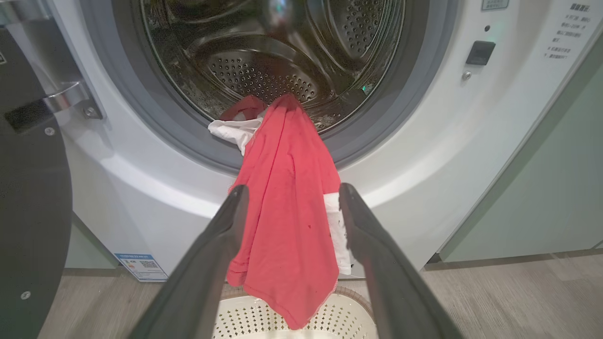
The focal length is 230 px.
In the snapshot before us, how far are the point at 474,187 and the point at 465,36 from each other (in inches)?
8.11

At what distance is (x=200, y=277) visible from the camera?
6.5 cm

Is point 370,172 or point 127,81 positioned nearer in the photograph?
point 127,81

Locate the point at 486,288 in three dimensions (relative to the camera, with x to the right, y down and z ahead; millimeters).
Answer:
(431, 292, 516)

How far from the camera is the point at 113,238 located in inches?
14.53

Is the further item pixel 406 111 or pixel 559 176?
pixel 559 176

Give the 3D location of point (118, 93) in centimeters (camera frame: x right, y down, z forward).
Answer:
(-18.1, -6.9, 22.6)

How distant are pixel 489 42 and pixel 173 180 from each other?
38.5 centimetres

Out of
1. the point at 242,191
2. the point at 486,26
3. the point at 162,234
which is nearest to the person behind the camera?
the point at 242,191

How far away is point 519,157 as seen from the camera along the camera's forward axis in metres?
0.300

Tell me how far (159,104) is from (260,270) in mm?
241

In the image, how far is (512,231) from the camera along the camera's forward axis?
41.4 centimetres

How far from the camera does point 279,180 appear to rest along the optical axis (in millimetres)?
287

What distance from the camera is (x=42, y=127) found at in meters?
0.190

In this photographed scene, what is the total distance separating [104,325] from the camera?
0.446 m

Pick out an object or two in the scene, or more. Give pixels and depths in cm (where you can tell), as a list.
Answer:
- basket (348, 315): 37.7 cm
- black door (28, 197)
- washing machine (155, 188): 30.3 cm

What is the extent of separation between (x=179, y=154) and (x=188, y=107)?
0.067m

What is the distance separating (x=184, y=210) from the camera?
32.3cm
